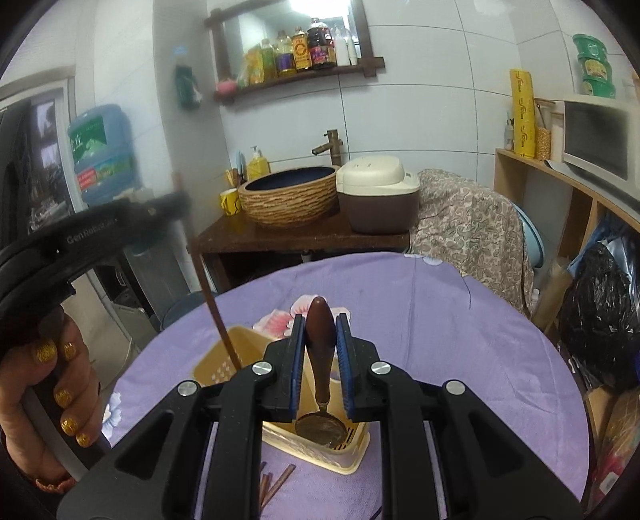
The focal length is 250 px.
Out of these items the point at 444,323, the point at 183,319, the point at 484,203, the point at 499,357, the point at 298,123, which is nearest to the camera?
the point at 499,357

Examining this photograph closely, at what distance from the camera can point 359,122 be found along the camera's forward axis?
3.011 ft

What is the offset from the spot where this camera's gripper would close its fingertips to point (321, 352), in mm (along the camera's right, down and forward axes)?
(-1, 7, -19)

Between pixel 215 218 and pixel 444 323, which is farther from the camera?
pixel 215 218

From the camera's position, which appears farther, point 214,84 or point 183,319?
point 214,84

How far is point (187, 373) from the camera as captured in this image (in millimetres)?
336

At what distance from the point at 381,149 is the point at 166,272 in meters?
1.071

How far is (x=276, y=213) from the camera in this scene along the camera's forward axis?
2.435 ft

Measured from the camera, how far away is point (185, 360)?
361 millimetres

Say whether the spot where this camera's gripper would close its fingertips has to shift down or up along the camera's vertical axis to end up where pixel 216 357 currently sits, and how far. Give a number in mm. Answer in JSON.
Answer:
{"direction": "down", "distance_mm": 51}

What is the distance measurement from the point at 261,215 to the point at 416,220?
47.6 centimetres

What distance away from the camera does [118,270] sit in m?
0.720

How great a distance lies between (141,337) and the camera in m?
0.915

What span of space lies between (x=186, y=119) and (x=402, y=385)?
109.2 centimetres

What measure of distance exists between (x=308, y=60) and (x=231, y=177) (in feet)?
2.144

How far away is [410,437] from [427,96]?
1122mm

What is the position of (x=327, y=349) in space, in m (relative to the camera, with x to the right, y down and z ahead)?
(0.003, 0.043, 0.110)

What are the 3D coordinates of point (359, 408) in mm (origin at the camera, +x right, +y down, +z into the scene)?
(12, 44, 62)

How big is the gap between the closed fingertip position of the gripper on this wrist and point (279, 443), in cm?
20.1

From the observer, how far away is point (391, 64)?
2.456 feet

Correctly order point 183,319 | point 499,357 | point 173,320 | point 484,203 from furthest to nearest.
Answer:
1. point 173,320
2. point 484,203
3. point 183,319
4. point 499,357

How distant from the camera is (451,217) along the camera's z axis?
60.4cm

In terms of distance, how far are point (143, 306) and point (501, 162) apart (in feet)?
5.422

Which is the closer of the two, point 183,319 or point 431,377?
point 431,377

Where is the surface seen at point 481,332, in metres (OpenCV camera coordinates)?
(0.256, 0.117, 0.316)

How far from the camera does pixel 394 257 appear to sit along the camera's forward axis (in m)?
0.513

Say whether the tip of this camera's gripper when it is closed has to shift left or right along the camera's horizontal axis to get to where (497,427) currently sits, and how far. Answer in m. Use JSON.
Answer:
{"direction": "right", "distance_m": 0.048}
